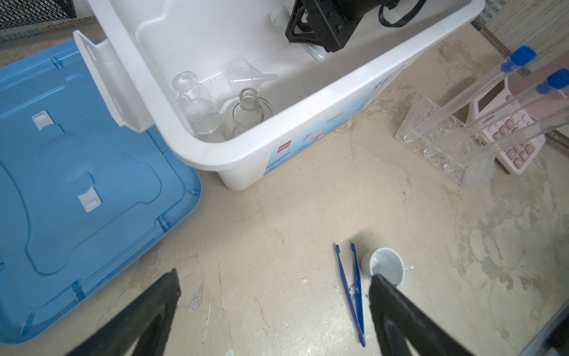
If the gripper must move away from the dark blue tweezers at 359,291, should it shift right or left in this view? left
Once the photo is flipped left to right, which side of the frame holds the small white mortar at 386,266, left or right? left
